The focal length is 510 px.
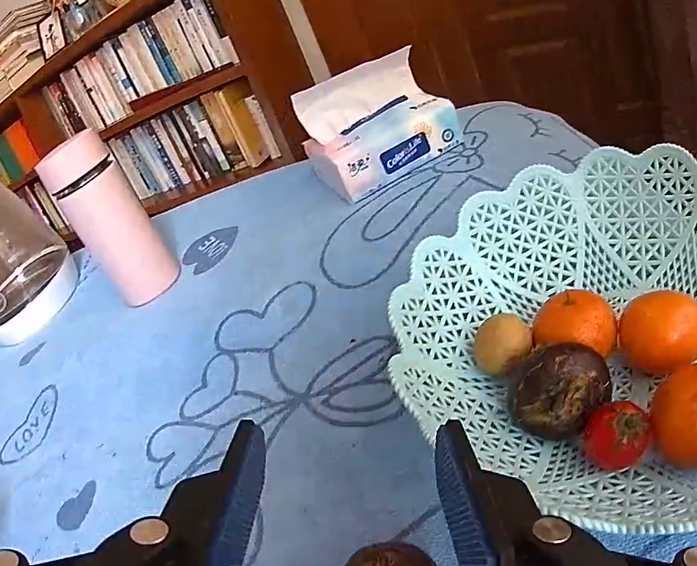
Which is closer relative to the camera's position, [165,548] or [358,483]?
[165,548]

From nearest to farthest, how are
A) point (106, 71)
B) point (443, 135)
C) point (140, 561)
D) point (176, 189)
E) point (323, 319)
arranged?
point (140, 561), point (323, 319), point (443, 135), point (106, 71), point (176, 189)

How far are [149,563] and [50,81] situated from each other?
1600 mm

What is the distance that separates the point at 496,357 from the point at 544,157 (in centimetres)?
23.9

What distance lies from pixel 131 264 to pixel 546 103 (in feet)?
3.321

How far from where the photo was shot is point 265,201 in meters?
0.515

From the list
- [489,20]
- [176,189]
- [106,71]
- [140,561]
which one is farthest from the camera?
[176,189]

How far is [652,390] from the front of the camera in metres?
0.191

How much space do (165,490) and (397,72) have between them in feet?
1.318

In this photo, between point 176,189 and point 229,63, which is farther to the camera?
point 176,189

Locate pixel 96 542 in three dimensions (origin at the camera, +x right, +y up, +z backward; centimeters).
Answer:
(-14.0, -14.2, -23.1)

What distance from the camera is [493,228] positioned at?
0.262m

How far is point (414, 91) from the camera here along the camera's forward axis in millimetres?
456

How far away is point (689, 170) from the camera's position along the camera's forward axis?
0.731 ft

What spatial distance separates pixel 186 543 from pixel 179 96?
1.214 m

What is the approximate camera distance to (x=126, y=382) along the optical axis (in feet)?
1.137

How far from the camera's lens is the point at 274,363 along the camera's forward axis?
30.3 centimetres

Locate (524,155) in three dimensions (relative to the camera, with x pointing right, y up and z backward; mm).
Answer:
(144, 106, -395)

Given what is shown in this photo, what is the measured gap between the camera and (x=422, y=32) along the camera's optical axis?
1.080 meters

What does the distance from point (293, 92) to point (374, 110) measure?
2.522 feet

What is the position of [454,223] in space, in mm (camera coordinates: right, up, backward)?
(74, 42, -351)

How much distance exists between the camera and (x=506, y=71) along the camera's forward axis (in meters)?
1.073

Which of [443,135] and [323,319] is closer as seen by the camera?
[323,319]
